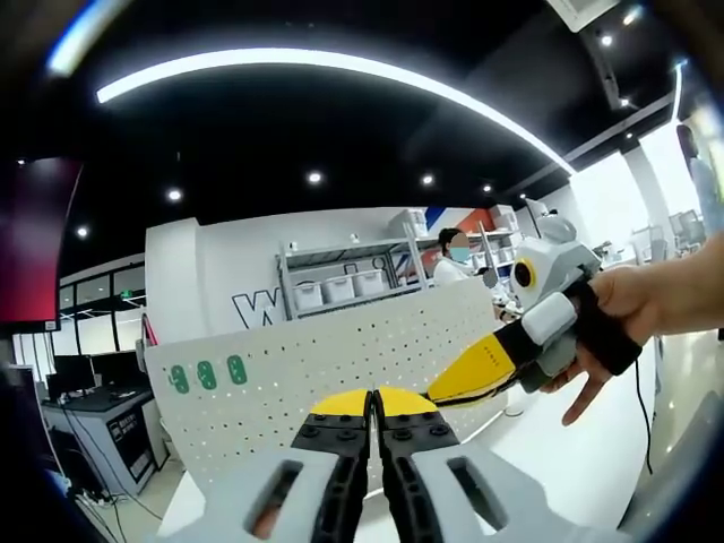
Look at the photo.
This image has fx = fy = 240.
[request] Estimate how far pixel (473, 86) lies from pixel (337, 279) in the physical scene. In feet, please. Answer in a sentence.
[reply] Between pixel (337, 279) and pixel (473, 86), the distance is 8.5 ft.
[request] Estimate depth: pixel (311, 382). In feet, please. Answer in a sentence.
[reply] From where the picture was taken, pixel (311, 382) is about 1.1 ft away.
[request] From this vantage point, how far off is pixel (189, 233) (feet)? Answer in a sentence.
[reply] The estimated depth of pixel (189, 233) from the camera is 6.9 ft.
[request] Estimate the real-world distance between pixel (189, 233) and pixel (412, 244). In feet, please. Answer in a sentence.
[reply] The distance from pixel (189, 233) to pixel (412, 244) is 8.5 ft.
[request] need distance pixel (442, 190) to pixel (311, 382)
In feet, please. Answer in a sentence.
[reply] The Euclidean distance from pixel (442, 190) to pixel (311, 382) measures 13.4 ft.
[request] Pick the farther one: pixel (473, 86) or pixel (540, 375). Answer in a sentence.
[reply] Of the two, pixel (473, 86) and pixel (540, 375), the farther is pixel (473, 86).
[request] Let me know the depth of pixel (442, 190). In feet, please. Answer in a sentence.
[reply] Pixel (442, 190) has a depth from the camera of 12.5 ft.
[request] Need the farther of pixel (337, 279) and pixel (412, 244) from the camera. Answer in a sentence.
[reply] Between pixel (412, 244) and pixel (337, 279), the one that lies farther from the camera is pixel (412, 244).
